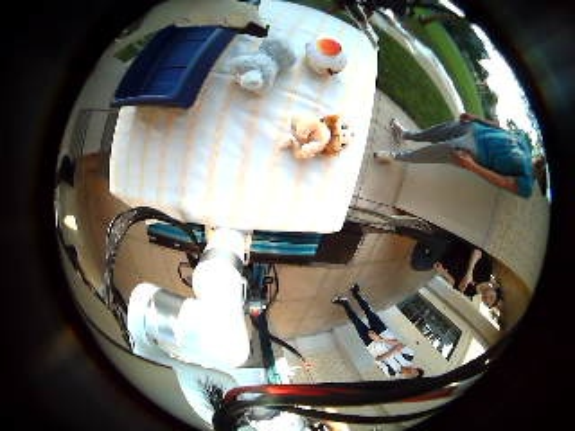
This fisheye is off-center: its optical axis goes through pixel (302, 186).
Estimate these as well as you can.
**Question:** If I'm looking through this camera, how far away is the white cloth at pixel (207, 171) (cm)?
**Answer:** about 24.6 centimeters

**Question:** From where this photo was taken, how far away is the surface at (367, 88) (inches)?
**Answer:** about 11.6 inches

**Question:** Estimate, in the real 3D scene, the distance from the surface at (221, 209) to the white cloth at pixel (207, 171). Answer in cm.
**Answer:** about 8.8 centimeters

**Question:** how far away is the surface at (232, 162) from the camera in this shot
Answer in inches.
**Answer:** about 10.2 inches

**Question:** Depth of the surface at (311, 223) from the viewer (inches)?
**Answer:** about 13.8 inches

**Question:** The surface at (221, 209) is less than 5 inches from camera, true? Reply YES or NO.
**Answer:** NO

